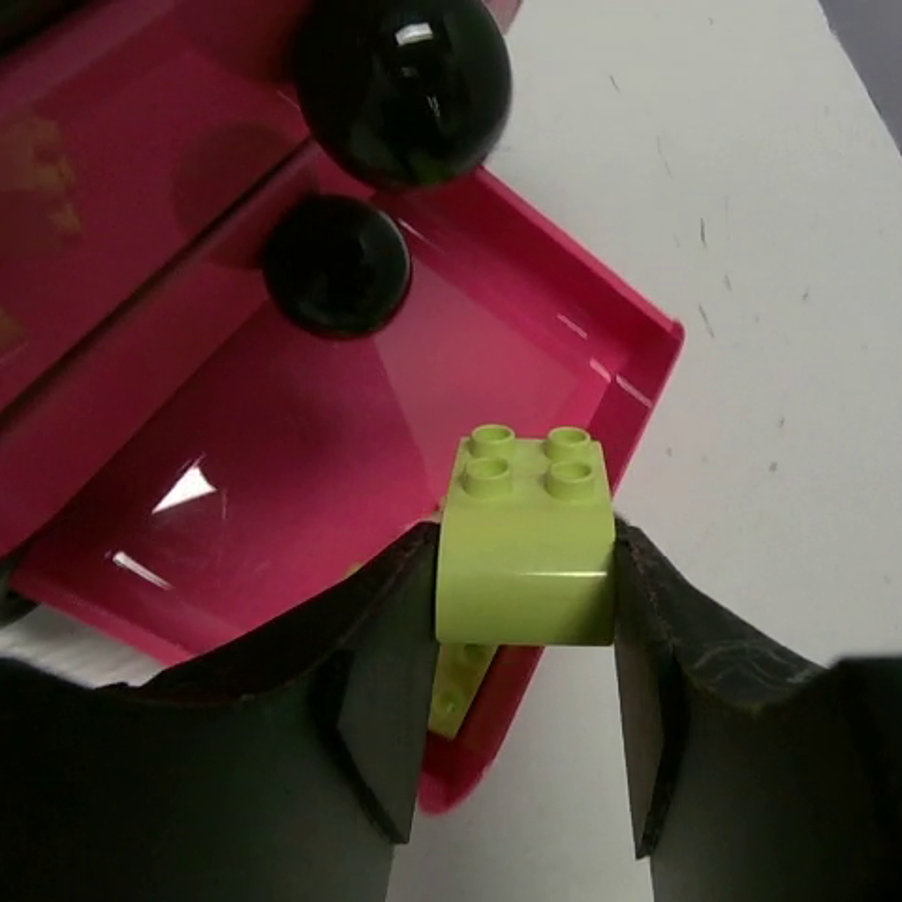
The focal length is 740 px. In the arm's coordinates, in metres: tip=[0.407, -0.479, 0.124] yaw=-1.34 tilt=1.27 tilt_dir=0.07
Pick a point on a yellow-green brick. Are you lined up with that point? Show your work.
Yellow-green brick: at (527, 536)
Where the gripper would land, going straight down: (526, 541)
Error right in the picture ≈ -0.007 m
Error up in the picture ≈ -0.003 m
Picture right, in the arm's axes = (cos(yaw), sin(yaw)) = (cos(-1.34), sin(-1.34)) = (0.229, -0.973)
Picture up, in the arm's axes = (-sin(yaw), cos(yaw)) = (0.973, 0.229)
Move = error right × picture right + error up × picture up = -0.007 × (0.229, -0.973) + (-0.003) × (0.973, 0.229) = (-0.005, 0.006) m
Goal = tip + move = (0.407, -0.479) + (-0.005, 0.006) = (0.402, -0.473) m
Length of the move = √((-0.005)² + 0.006²) = 0.008 m
Lined up (within 0.02 m)? 0.008 < 0.02, so yes
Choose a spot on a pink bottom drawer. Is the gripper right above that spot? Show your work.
Pink bottom drawer: at (248, 451)
Where the gripper would land, going straight down: (526, 541)
Error right in the picture ≈ -0.052 m
Error up in the picture ≈ 0.042 m
Picture right, in the arm's axes = (cos(yaw), sin(yaw)) = (cos(-1.34), sin(-1.34)) = (0.229, -0.973)
Picture up, in the arm's axes = (-sin(yaw), cos(yaw)) = (0.973, 0.229)
Move = error right × picture right + error up × picture up = -0.052 × (0.229, -0.973) + 0.042 × (0.973, 0.229) = (0.029, 0.060) m
Goal = tip + move = (0.407, -0.479) + (0.029, 0.060) = (0.436, -0.419) m
Length of the move = √(0.029² + 0.060²) = 0.067 m
Lined up (within 0.02 m)? 0.067 ≥ 0.02, so no
